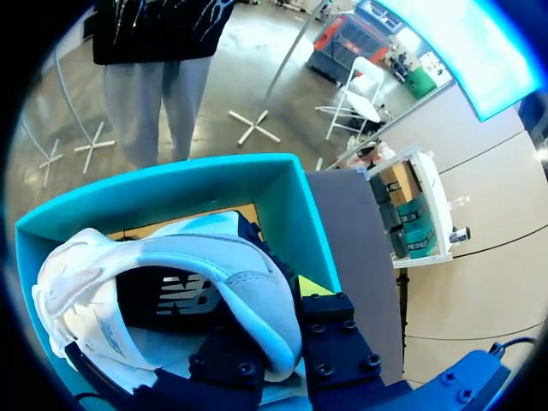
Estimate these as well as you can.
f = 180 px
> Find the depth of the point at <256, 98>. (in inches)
around 55.5 inches
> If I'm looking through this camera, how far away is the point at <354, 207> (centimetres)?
around 39.3 centimetres
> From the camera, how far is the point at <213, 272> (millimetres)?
around 71 millimetres
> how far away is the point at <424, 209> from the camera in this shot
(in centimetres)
around 111.2 centimetres
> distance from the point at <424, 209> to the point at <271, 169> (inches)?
around 56.9 inches
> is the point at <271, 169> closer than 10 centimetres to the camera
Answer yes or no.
no
